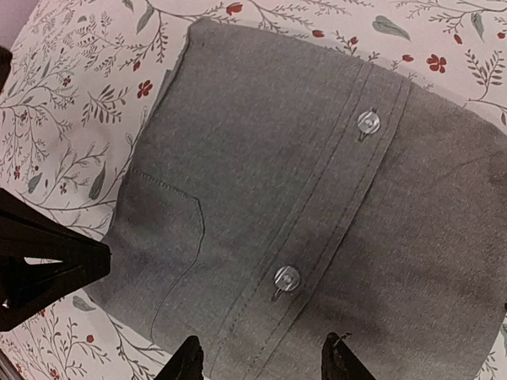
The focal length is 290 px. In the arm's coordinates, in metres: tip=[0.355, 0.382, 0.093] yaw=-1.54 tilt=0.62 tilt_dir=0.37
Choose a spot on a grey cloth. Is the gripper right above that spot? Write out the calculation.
Grey cloth: pixel (251, 180)
Where the gripper would land: (284, 313)
Offset right in the image ≈ -0.015 m
Offset up in the image ≈ 0.070 m
Image right, in the arm's axes = (cos(yaw), sin(yaw)) = (cos(-1.54), sin(-1.54)) = (0.031, -1.000)
Image up, in the arm's axes = (-sin(yaw), cos(yaw)) = (1.000, 0.031)
Move = offset right * image right + offset up * image up = -0.015 * (0.031, -1.000) + 0.070 * (1.000, 0.031) = (0.070, 0.017) m
Target = tip + move = (0.355, 0.382) + (0.070, 0.017) = (0.425, 0.399) m
Length of the move = sqrt(0.070^2 + 0.017^2) = 0.072 m
Lined up (within 0.02 m)? 0.072 >= 0.02, so no
